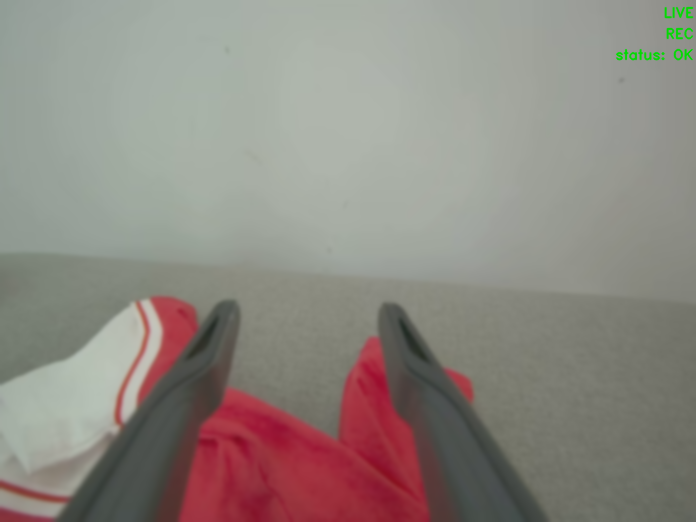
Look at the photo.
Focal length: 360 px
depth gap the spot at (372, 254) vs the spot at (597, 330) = 33.7 cm
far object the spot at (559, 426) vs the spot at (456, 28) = the spot at (456, 28)
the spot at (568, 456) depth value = 22.6 cm
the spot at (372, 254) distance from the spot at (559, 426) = 46.0 cm
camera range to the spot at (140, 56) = 52.3 cm
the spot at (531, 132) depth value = 52.8 cm
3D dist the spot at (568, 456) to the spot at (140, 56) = 70.3 cm
